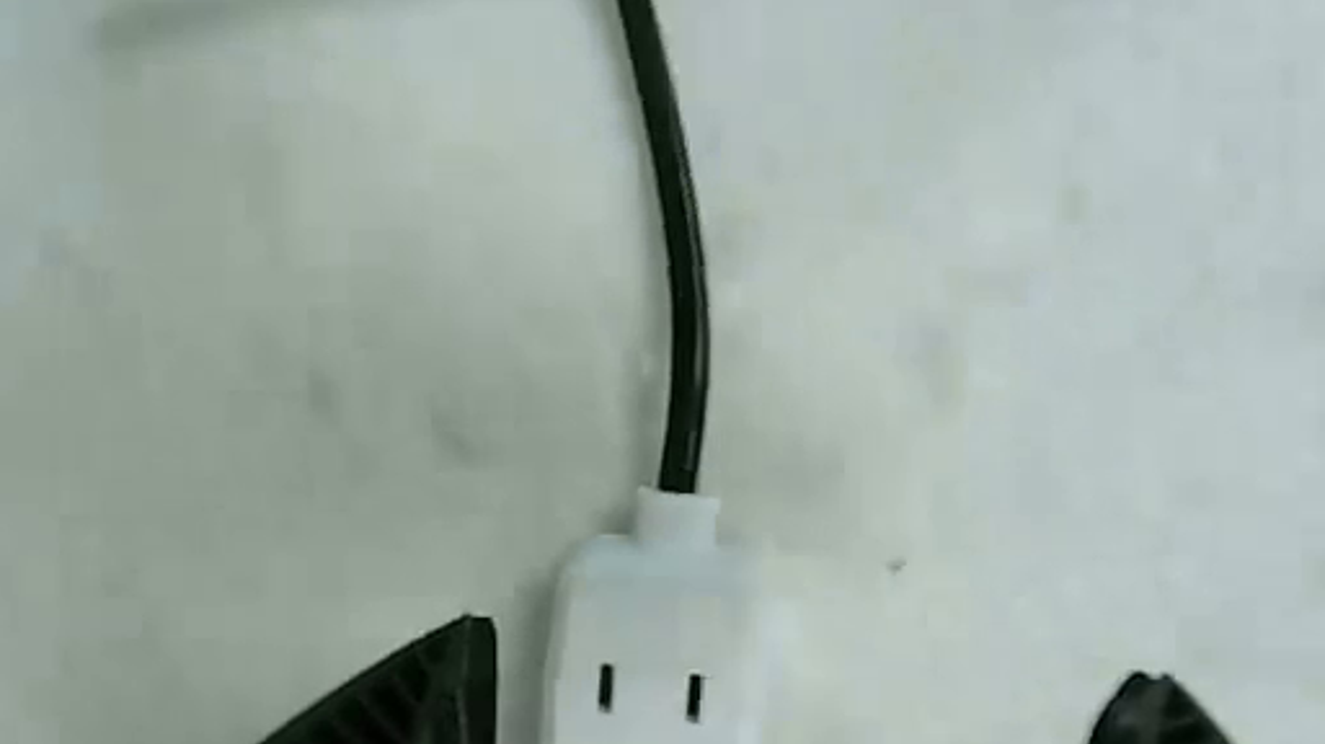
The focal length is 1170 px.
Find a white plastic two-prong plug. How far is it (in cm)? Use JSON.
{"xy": [662, 657], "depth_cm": 18.0}
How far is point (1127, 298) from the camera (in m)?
0.16
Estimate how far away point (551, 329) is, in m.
0.19
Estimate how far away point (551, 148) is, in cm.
18.2
